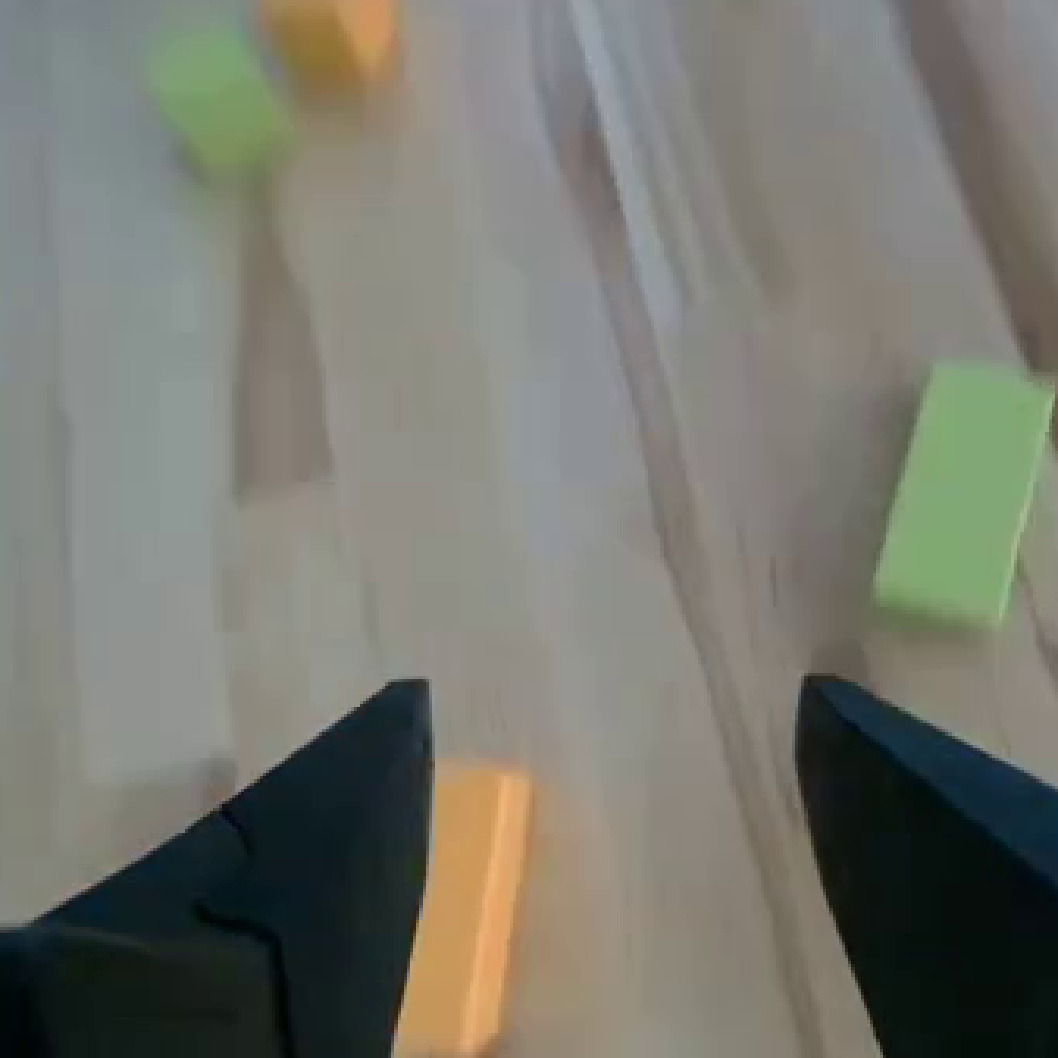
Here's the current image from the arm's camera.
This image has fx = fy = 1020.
Report the longest visible dimension of the yellow-green block at pixel x=965, y=493.
6.7 centimetres
Test: the yellow-green block at pixel x=965, y=493 width greater than 4 centimetres?
no
What's the depth of the orange block at pixel x=461, y=903 in this frame?
21.8 centimetres
Work out how far the yellow-green block at pixel x=965, y=493 is from the camera's viewpoint.
23.9 centimetres
